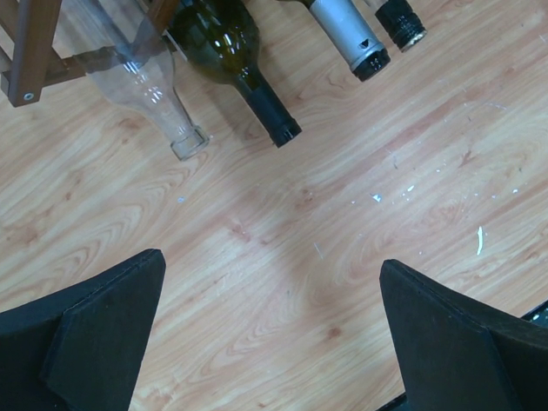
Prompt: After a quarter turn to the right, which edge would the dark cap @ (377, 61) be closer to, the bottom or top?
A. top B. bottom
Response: B. bottom

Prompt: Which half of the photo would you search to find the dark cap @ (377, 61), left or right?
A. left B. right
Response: B. right

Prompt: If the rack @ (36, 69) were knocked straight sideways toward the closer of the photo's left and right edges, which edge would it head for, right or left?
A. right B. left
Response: B. left

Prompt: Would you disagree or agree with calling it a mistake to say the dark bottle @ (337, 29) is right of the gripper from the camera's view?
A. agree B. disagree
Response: B. disagree

